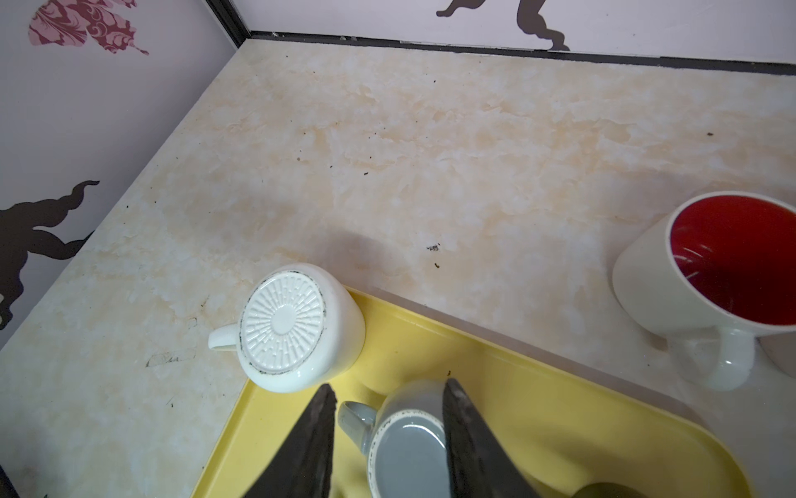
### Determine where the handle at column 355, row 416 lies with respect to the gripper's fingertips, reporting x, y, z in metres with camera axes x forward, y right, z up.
(0.108, -0.025, -0.069)

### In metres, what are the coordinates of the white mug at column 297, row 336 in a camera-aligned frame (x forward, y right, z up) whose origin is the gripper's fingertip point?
(0.112, -0.068, -0.016)

